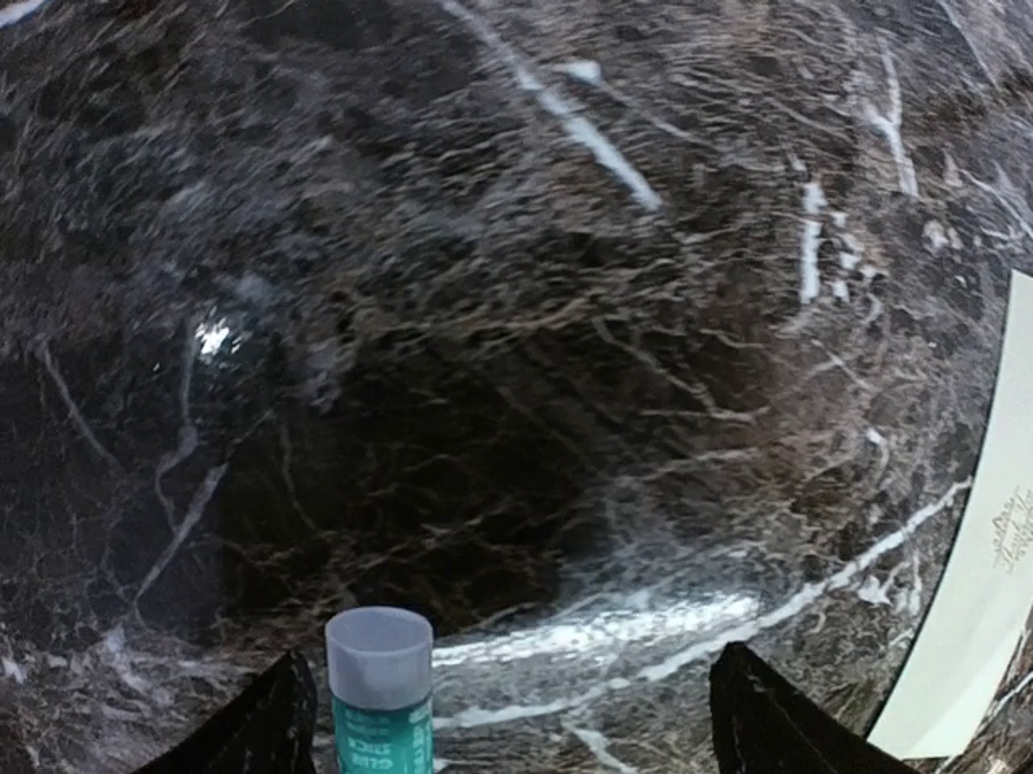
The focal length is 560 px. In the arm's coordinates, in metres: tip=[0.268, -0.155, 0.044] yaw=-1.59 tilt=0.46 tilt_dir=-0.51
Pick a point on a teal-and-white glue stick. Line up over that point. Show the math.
Teal-and-white glue stick: at (375, 689)
Going straight down, the gripper lands at: (482, 611)
Gap right in the image ≈ -0.026 m
Gap up in the image ≈ -0.001 m
Image right, in the arm's axes = (cos(yaw), sin(yaw)) = (cos(-1.59), sin(-1.59)) = (-0.019, -1.000)
Image up, in the arm's axes = (-sin(yaw), cos(yaw)) = (1.000, -0.019)
Move = gap right · image right + gap up · image up = -0.026 · (-0.019, -1.000) + (-0.001) · (1.000, -0.019) = (-0.001, 0.026) m
New position = tip + move = (0.268, -0.155) + (-0.001, 0.026) = (0.267, -0.129) m
Distance to move = √((-0.001)² + 0.026²) = 0.026 m
Already lined up (within 0.02 m)? 0.026 ≥ 0.02, so no
